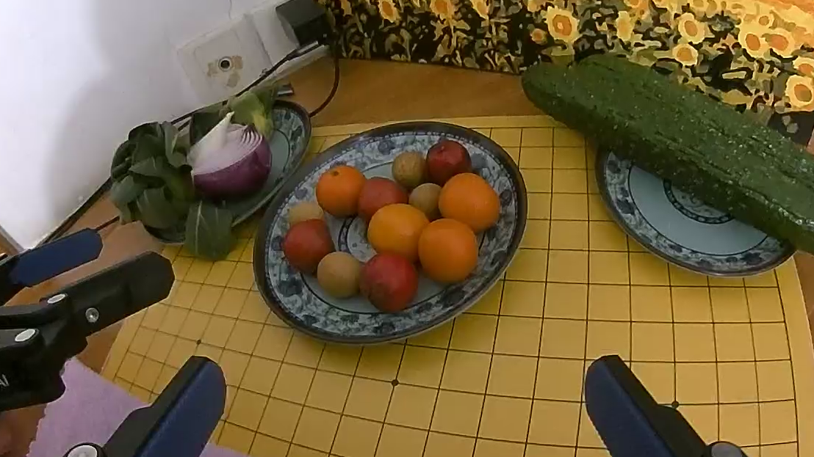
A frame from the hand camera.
[request] To get the cucumber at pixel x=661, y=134 more centred, should the arm rotate the camera a bit left?
[reply] no
[request] In a horizontally mirrored copy of this shot, the orange at pixel x=449, y=246 sits on which side of the cucumber, left or right?
[reply] right
[request] If a printer prints this photo starting from its top edge, which of the cucumber or the orange at pixel x=449, y=246 gets printed first?
[reply] the cucumber
[request] Pulling the small plate at pixel x=698, y=237 to centre it in the picture: is the trailing edge its left or right side?
[reply] right
